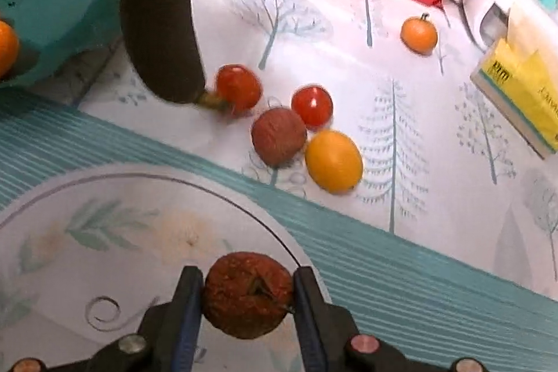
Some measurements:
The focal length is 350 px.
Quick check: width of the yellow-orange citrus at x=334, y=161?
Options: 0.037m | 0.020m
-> 0.037m
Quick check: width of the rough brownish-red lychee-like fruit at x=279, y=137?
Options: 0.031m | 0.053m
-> 0.031m
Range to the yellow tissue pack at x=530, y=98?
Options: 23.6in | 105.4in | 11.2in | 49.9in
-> 11.2in
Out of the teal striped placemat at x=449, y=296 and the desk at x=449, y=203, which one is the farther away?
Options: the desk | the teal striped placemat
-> the desk
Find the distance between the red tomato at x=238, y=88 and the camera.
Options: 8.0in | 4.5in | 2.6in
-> 8.0in
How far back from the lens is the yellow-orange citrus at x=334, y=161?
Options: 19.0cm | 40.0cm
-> 19.0cm
